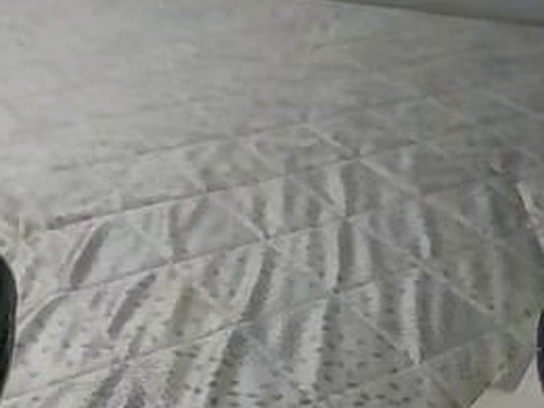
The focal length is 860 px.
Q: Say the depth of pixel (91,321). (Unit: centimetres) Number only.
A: 66.4
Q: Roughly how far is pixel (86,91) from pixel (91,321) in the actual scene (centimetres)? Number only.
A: 44.9
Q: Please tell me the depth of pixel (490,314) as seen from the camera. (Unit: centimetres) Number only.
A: 72.0
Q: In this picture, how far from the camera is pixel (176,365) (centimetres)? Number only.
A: 63.0
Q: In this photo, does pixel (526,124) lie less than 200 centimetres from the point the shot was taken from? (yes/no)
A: Yes
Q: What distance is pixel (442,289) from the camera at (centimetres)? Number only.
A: 74.6
